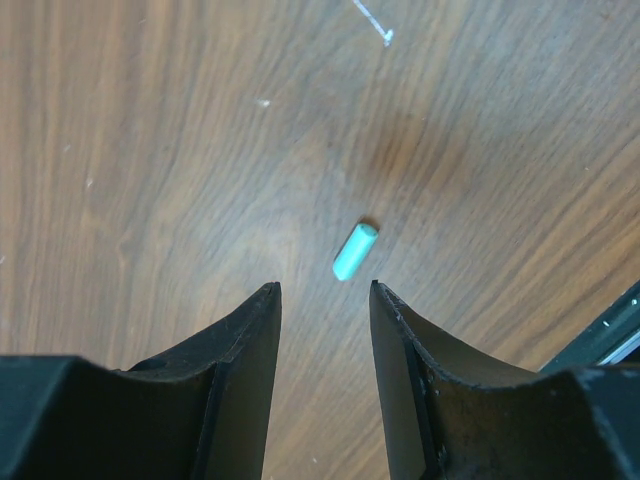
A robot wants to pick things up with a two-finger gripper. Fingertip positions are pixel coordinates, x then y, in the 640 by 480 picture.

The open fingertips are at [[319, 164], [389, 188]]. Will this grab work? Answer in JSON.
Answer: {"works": false, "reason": "misses"}

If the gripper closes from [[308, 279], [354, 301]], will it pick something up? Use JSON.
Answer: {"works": false, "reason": "misses"}

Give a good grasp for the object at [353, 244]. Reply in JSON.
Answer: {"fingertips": [[329, 276], [384, 220]]}

